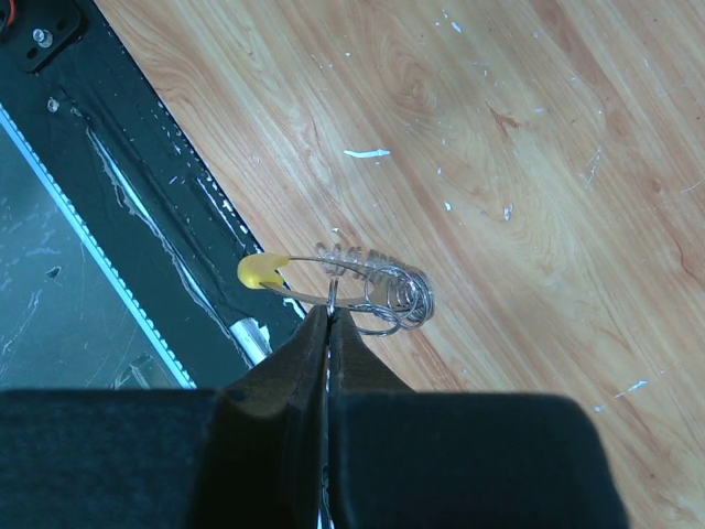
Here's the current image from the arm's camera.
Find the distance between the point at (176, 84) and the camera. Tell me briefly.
From the lens, the point at (176, 84) is about 33.8 centimetres away.
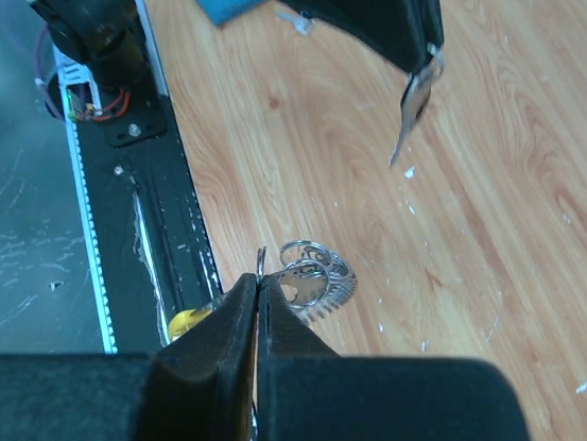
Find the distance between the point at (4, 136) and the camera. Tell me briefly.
From the lens, the point at (4, 136) is about 49.0 centimetres away.
